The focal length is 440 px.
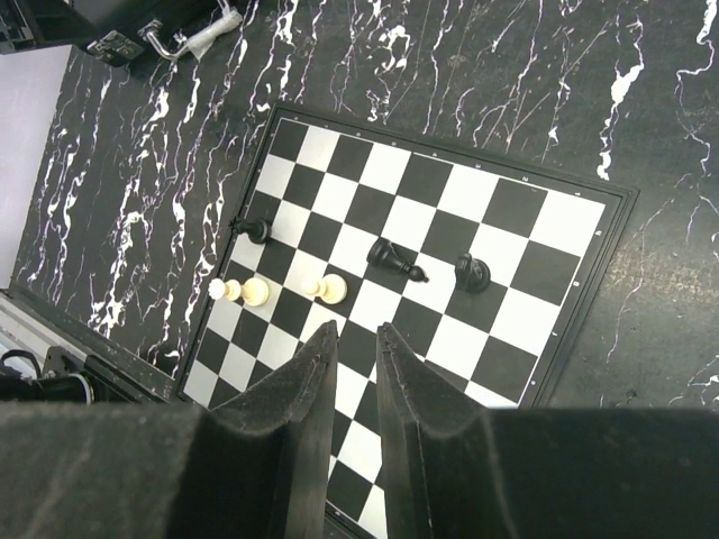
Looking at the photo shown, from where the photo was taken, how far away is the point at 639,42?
0.978 ft

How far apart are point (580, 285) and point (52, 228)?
669 millimetres

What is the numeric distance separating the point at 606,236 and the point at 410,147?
156mm

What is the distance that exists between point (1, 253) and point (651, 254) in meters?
0.831

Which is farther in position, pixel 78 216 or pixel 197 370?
pixel 78 216

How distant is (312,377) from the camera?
0.094 meters

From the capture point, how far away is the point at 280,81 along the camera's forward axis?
443 mm

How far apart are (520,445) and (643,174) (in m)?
0.323

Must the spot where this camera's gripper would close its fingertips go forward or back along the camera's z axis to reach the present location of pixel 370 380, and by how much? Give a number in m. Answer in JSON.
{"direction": "forward", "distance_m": 0.197}

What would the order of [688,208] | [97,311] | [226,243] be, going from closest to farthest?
1. [688,208]
2. [226,243]
3. [97,311]

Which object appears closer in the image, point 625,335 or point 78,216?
point 625,335

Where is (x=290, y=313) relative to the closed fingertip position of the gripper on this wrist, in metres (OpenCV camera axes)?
(-0.059, 0.015, 0.237)

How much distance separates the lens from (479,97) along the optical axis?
347mm

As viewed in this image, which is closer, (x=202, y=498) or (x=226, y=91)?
(x=202, y=498)

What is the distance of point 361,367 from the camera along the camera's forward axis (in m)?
0.350

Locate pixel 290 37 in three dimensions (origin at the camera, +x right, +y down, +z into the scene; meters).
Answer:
(-0.071, -0.239, 0.443)

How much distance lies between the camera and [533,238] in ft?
0.981

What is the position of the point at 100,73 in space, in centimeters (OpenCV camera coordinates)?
(-35.3, -27.3, 59.2)

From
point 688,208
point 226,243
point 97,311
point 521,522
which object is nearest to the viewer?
point 521,522

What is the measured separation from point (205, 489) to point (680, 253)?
0.327 metres

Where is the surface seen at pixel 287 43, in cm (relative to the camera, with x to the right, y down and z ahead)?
(-7.4, -23.4, 44.4)

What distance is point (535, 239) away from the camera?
29.8cm

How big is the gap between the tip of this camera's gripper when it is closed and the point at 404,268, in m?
0.184

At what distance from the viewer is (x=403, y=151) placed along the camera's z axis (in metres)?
0.350

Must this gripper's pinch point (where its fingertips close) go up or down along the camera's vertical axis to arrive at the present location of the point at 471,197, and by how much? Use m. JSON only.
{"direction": "up", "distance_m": 0.076}

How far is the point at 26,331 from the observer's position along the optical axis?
24.69 inches

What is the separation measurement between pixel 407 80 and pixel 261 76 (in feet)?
0.552
